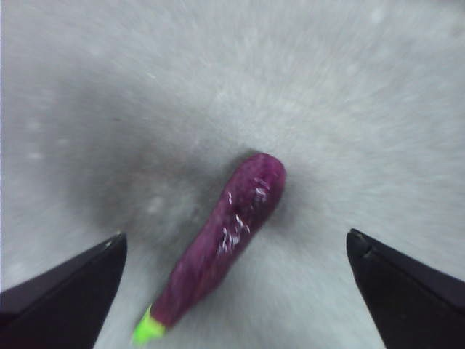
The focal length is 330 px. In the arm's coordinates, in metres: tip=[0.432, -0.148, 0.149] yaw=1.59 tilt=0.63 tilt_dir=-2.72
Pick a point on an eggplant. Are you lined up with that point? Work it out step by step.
Eggplant: pixel (229, 235)
Spot straight below the gripper: (287, 244)
Error right in the picture ≈ -0.037 m
Error up in the picture ≈ 0.007 m
Picture right, in the arm's axes = (cos(yaw), sin(yaw)) = (cos(1.59), sin(1.59)) = (-0.019, 1.000)
Picture up, in the arm's axes = (-sin(yaw), cos(yaw)) = (-1.000, -0.019)
Move = error right × picture right + error up × picture up = -0.037 × (-0.019, 1.000) + 0.007 × (-1.000, -0.019) = (-0.006, -0.037) m
Goal = tip + move = (0.432, -0.148) + (-0.006, -0.037) = (0.426, -0.185) m
Length of the move = √((-0.006)² + (-0.037)²) = 0.037 m
Lined up (within 0.02 m)? 0.037 ≥ 0.02, so no
